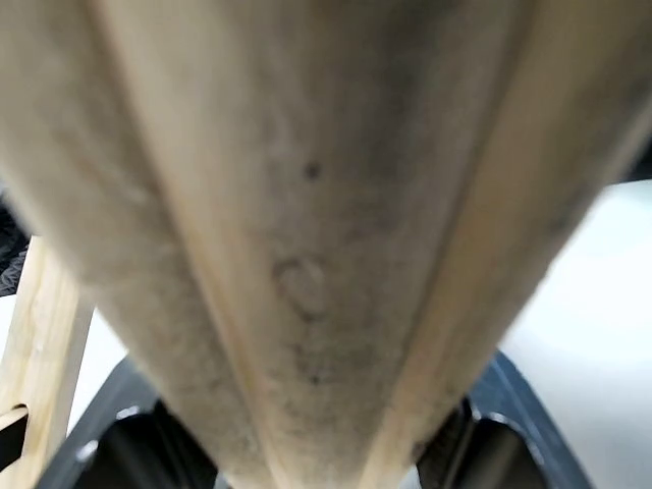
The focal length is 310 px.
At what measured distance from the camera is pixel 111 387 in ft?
0.196

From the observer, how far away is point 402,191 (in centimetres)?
3.5

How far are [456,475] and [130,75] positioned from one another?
0.265ft

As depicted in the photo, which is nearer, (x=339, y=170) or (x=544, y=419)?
(x=339, y=170)

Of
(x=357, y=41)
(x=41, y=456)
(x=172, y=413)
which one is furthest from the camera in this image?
(x=41, y=456)

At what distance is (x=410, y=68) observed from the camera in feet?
0.101

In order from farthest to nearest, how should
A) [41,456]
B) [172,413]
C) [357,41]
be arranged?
[41,456] > [172,413] > [357,41]

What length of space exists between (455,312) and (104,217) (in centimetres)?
4.7

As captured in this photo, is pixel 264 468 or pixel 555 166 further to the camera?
pixel 264 468

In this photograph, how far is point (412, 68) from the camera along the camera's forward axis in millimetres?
31

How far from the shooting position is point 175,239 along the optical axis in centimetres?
3.8

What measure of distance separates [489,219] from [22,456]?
9.76 inches

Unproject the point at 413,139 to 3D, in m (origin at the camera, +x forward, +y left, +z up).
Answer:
(0.033, -0.009, 0.013)

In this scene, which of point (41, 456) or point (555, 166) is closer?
point (555, 166)

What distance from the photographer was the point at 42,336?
0.173m

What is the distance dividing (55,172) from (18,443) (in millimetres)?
214

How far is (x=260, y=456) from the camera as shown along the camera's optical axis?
2.49 inches

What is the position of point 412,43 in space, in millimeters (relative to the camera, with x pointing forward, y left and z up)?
(30, -8, 21)

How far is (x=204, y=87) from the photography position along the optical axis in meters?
0.031

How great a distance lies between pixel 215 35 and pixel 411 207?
0.026 metres

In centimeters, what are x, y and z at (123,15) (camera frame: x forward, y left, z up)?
(2.8, 1.9, 2.3)

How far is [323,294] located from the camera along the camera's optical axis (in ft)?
0.132
